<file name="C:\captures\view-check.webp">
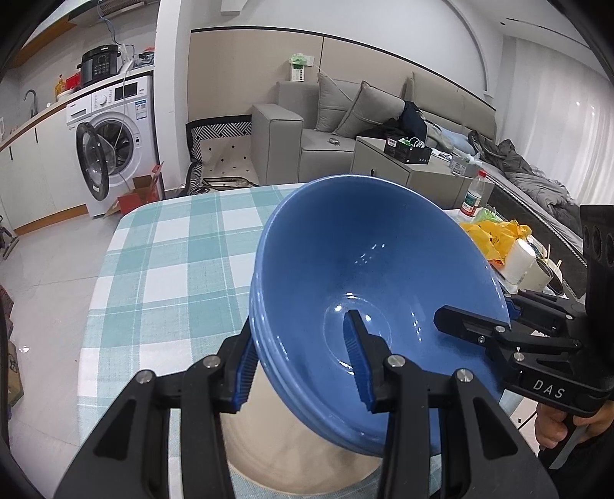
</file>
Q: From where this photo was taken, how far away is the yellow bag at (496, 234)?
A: ~0.622 metres.
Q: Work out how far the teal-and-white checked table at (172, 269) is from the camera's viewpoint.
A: ~0.350 metres.
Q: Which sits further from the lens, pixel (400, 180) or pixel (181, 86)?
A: Pixel (181, 86).
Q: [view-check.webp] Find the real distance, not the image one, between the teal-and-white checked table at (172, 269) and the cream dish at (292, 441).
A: ~0.315 metres.
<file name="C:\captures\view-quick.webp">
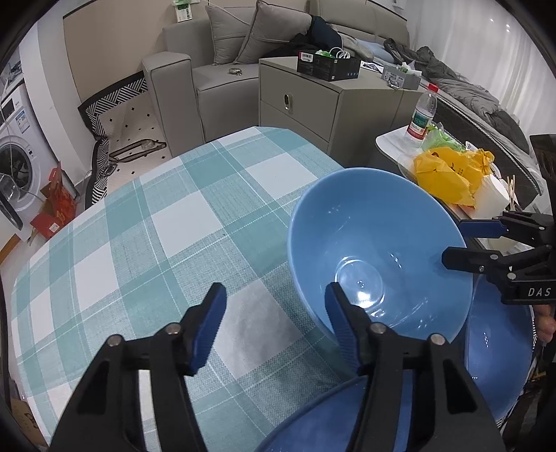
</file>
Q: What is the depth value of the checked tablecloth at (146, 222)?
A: ~0.246 metres.
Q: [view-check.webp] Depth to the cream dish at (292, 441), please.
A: ~0.174 metres.
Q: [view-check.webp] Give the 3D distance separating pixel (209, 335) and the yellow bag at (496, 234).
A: ~0.877 metres.
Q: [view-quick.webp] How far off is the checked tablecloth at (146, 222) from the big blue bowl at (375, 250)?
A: ~0.283 metres.
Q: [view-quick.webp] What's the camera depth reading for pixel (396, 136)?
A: ~0.576 metres.
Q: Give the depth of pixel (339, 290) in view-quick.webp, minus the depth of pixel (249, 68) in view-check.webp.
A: -1.223 metres.
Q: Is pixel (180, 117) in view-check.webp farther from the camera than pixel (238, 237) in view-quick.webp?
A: Yes.
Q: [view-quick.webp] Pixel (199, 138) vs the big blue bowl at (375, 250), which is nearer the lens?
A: The big blue bowl at (375, 250).
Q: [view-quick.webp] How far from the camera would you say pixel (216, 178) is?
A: ~0.291 metres.
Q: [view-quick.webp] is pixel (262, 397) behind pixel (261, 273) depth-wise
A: No.
